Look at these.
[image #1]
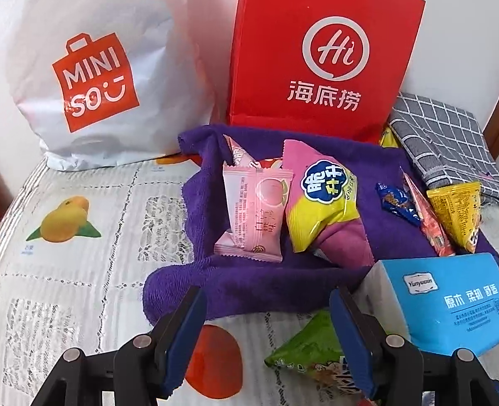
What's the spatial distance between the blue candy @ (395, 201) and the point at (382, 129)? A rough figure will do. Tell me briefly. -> They're about 13 cm apart.
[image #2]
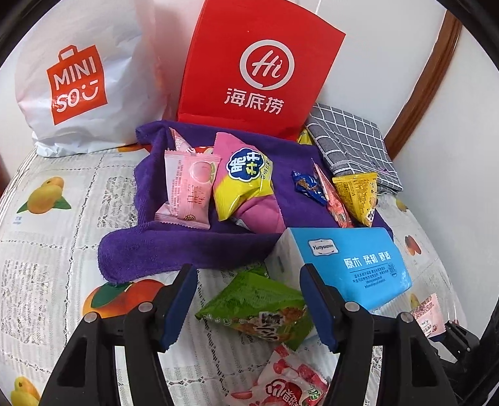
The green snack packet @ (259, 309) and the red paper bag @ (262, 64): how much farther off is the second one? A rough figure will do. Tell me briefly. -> by 13 cm
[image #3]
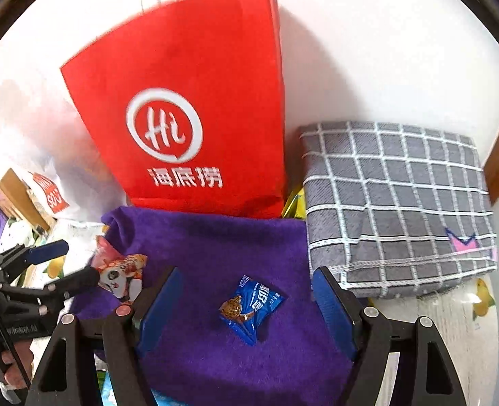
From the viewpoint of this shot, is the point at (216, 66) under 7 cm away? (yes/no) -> No.
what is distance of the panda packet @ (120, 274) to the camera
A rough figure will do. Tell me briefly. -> I'd say 20 cm.
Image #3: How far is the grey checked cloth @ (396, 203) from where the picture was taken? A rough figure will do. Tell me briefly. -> Around 21 cm.
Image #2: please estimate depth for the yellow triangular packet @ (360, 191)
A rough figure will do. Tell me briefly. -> Close to 25 cm.
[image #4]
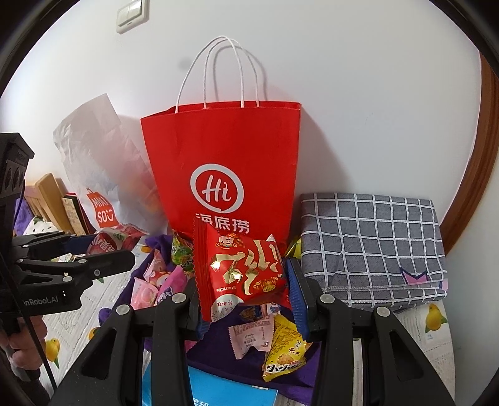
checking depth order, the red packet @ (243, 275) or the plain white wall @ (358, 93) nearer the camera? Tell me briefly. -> Going with the red packet.
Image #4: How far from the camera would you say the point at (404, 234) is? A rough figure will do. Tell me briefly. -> I'd estimate 31 cm.
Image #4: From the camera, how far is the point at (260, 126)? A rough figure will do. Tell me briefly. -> Close to 21 cm.
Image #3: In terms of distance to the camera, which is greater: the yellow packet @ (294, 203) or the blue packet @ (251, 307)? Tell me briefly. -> The yellow packet, I'd say.
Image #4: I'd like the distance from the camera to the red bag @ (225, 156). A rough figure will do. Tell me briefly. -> The depth is 24 cm.
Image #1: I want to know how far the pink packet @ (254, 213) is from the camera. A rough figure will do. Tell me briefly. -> The camera is 19 cm from the pink packet @ (254, 213).
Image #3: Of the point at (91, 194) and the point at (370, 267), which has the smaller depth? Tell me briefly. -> That would be the point at (370, 267).
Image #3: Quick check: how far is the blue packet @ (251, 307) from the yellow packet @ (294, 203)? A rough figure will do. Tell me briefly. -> Around 13 cm.
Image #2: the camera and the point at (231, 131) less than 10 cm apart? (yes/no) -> No.
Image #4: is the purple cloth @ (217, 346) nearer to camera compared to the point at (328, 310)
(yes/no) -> No.
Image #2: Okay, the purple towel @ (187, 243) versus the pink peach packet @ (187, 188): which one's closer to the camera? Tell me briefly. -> I'd say the purple towel.
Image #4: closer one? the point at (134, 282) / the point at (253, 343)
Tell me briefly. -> the point at (253, 343)
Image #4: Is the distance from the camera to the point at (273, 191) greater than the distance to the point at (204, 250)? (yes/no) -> Yes.
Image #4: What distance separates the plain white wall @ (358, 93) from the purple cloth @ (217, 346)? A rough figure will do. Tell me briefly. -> ~45 cm
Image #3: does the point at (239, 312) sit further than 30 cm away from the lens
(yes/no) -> No.
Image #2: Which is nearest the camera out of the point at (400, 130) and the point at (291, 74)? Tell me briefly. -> Closer: the point at (291, 74)
